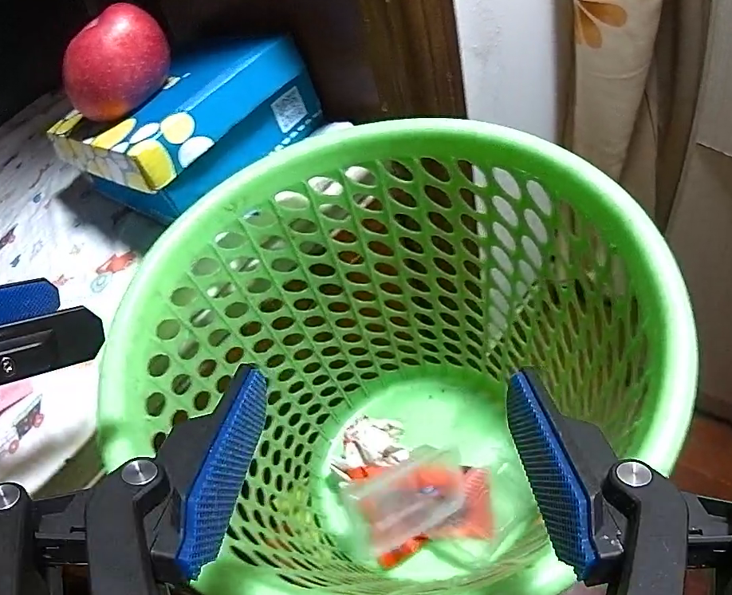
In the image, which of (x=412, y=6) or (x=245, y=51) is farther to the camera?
(x=245, y=51)

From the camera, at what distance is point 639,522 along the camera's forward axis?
2.45 inches

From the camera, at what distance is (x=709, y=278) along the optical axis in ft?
1.620

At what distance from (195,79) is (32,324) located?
25.5cm

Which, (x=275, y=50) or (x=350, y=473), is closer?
(x=275, y=50)

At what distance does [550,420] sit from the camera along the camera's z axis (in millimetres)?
93

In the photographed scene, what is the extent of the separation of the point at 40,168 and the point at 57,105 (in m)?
0.218

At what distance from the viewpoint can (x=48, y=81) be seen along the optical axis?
0.727 m

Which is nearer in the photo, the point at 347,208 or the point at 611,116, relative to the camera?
the point at 347,208

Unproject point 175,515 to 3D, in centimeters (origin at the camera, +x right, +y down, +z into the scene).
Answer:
(-3.2, 3.7, 7.2)

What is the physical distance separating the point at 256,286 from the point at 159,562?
0.262 meters

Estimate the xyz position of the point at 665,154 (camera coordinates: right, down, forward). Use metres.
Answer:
(0.484, -0.222, 0.663)

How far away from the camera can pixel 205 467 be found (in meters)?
0.084

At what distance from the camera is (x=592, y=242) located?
0.230 metres

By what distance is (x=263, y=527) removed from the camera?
247 millimetres

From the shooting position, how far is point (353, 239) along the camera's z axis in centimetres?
33.7

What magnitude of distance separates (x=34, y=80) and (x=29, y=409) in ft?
2.465

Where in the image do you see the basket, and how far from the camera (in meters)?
[645, 246], 0.189 meters
